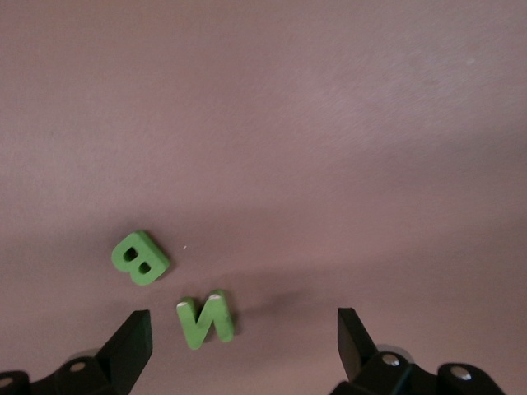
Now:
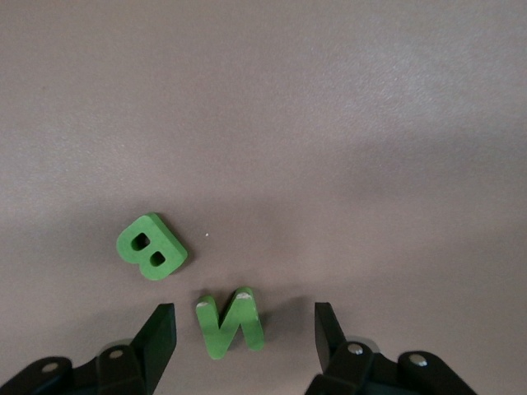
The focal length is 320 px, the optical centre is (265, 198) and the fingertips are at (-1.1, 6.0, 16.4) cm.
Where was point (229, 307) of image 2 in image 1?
[203, 306]
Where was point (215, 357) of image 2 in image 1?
[193, 348]
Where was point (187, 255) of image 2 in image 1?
[169, 264]
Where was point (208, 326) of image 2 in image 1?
[187, 322]
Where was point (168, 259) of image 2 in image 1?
[153, 268]
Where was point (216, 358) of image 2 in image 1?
[195, 348]
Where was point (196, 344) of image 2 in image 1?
[178, 337]
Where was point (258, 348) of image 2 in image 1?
[228, 340]
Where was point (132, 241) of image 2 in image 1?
[124, 254]
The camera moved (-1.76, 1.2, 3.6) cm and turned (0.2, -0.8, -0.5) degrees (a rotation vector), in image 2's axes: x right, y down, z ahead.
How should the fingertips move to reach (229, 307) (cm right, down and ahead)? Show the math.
Match in image 1: (203, 306)
Lens distortion: small
With the camera's turn undone = (203, 306) rotated by (-0.2, 0.8, 0.5) degrees = (207, 306)
Parallax in x = 207 - 229 = -22 px
Pixels from centre = 207 - 265 = -58 px
Depth = (focal length * move right - pixels from centre * move ahead) / parallax = (320 * (-1.76) - (-58) * 3.6) / (-22) = (-563.2 - (-208.8)) / (-22) = -354.4 / (-22) = 16.1 cm
Right of the camera = (x - centre x) * depth / focal length = (229 - 265) * 16.1 / 320 = -1.8 cm
Down from the camera = (y - centre y) * depth / focal length = (307 - 198) * 16.1 / 320 = 5.5 cm
From the fingertips = (right, down, depth) - fingertips = (-1.8, 5.5, 16.1) - (-1.1, 6.0, 16.4) = (-0.7, -0.5, -0.3) cm
Would the fingertips close on that exact spot? yes
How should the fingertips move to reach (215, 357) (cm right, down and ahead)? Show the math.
Match in image 1: (193, 348)
Lens distortion: small
With the camera's turn undone = (193, 348) rotated by (-0.2, 0.8, 0.5) degrees = (196, 348)
Parallax in x = 196 - 215 = -19 px
Pixels from centre = 196 - 265 = -69 px
Depth = (focal length * move right - pixels from centre * move ahead) / parallax = (320 * (-1.76) - (-69) * 3.6) / (-19) = (-563.2 - (-248.4)) / (-19) = -314.8 / (-19) = 16.6 cm
Right of the camera = (x - centre x) * depth / focal length = (215 - 265) * 16.6 / 320 = -2.6 cm
Down from the camera = (y - centre y) * depth / focal length = (357 - 198) * 16.6 / 320 = 8.2 cm
From the fingertips = (right, down, depth) - fingertips = (-2.6, 8.2, 16.6) - (-1.1, 6.0, 16.4) = (-1.5, 2.2, 0.2) cm
Would the fingertips close on that exact spot? no
